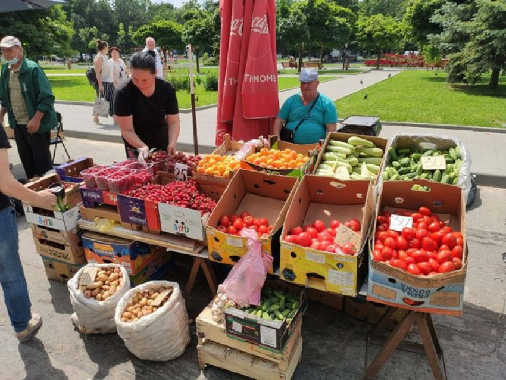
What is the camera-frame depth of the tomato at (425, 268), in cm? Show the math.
Edge pixels: (418, 267), (431, 267)
Real size across the view ≈ 8.8 cm
Size in pixels = 431 − 418 = 13 px
Focal length ≈ 360 px
Depth = focal length × real size / size in pixels = 360 × 8.8 / 13 = 243.7 cm
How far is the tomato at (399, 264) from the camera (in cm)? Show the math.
Edge pixels: (389, 261), (407, 266)
Real size across the view ≈ 12.0 cm
Size in pixels = √((407 − 389)² + (266 − 261)²) = 19 px
Depth = focal length × real size / size in pixels = 360 × 12.0 / 19 = 227.4 cm
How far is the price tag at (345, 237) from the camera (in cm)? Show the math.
Edge pixels: (335, 234), (360, 241)
Real size across the view ≈ 18.5 cm
Size in pixels = √((360 − 335)² + (241 − 234)²) = 26 px
Depth = focal length × real size / size in pixels = 360 × 18.5 / 26 = 256.2 cm
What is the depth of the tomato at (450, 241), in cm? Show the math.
Edge pixels: (449, 232), (449, 248)
Real size across the view ≈ 10.5 cm
Size in pixels = 248 − 232 = 16 px
Depth = focal length × real size / size in pixels = 360 × 10.5 / 16 = 236.2 cm
